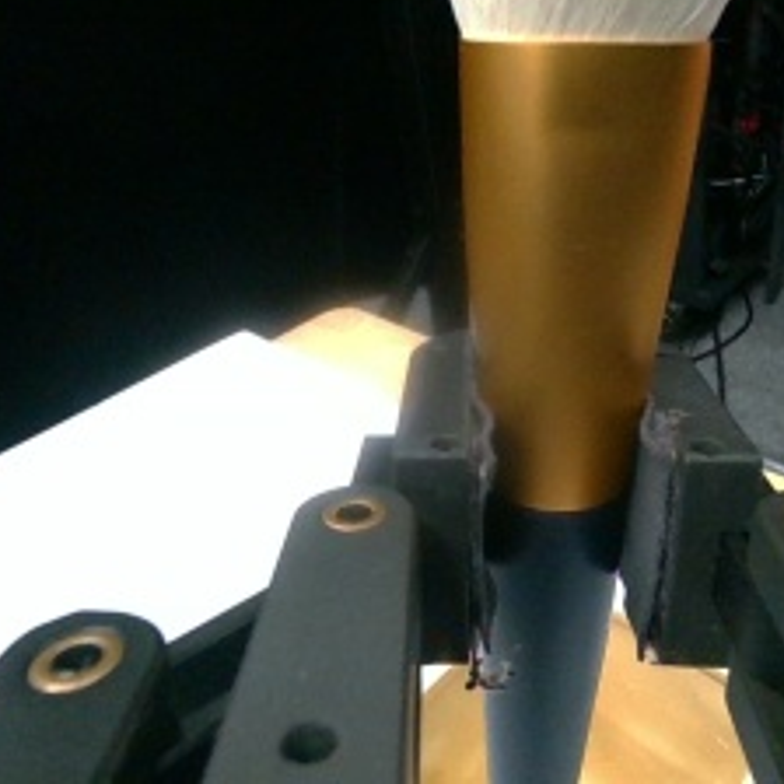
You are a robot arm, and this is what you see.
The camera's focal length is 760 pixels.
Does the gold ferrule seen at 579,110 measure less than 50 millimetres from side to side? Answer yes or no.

yes

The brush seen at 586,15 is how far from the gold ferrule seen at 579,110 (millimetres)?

8 millimetres

